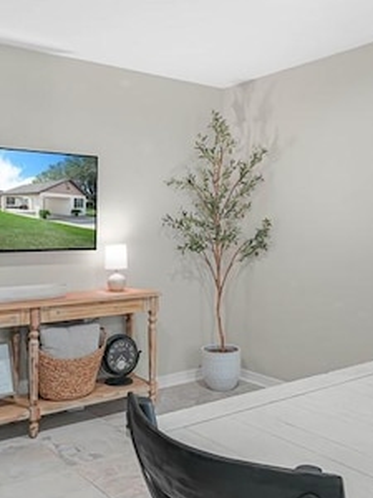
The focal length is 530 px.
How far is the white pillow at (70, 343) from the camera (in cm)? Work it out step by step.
Edges: (40, 343), (101, 339)
True size ≈ 40.0 cm
Apparent size = sqrt((101 - 40)^2 + (343 - 339)^2) = 61 px
Distance = focal length * true size / apparent size = 530 * 40.0 / 61 = 347.5 cm
